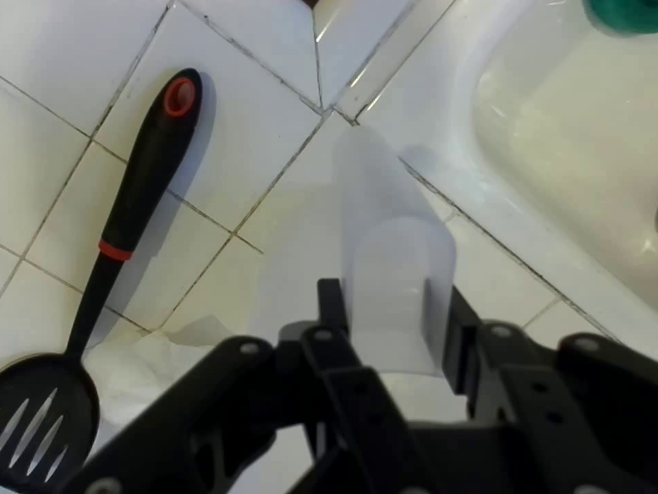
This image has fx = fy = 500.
* **3D dist the spot at pixel (x=181, y=360) to the black slotted spatula at (x=142, y=171):** 0.13m
* **proximity winner the spot at pixel (x=86, y=410) vs the spot at pixel (x=332, y=354):** the spot at pixel (x=332, y=354)
* **the spot at pixel (x=632, y=327) depth value:** 0.40m
